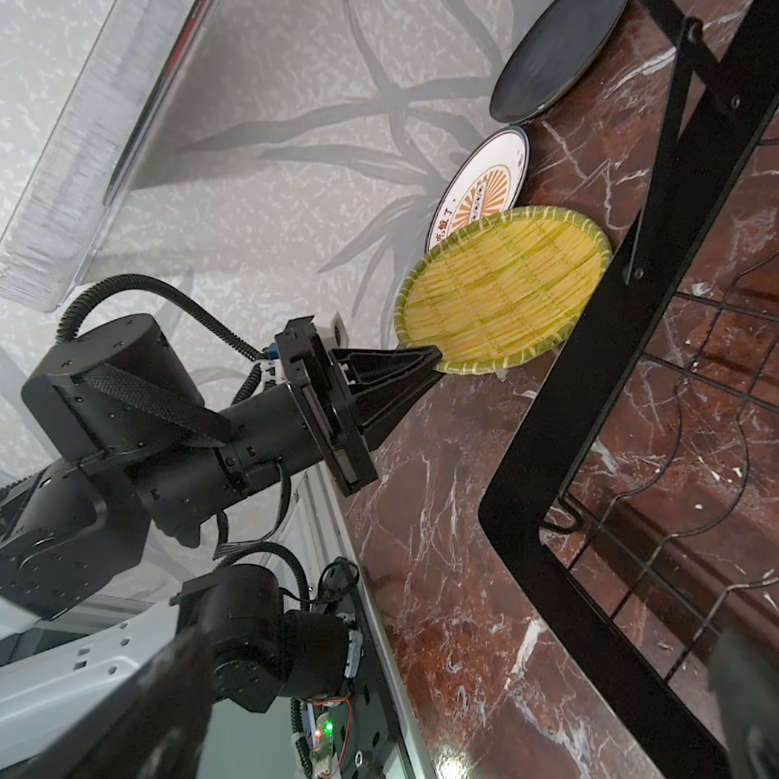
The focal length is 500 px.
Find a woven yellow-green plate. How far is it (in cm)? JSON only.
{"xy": [491, 298], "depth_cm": 43.7}
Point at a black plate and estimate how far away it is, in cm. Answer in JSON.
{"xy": [571, 32], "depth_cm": 55.0}
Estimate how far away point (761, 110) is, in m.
0.274
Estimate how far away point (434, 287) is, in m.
0.458
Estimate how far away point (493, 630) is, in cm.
34.3
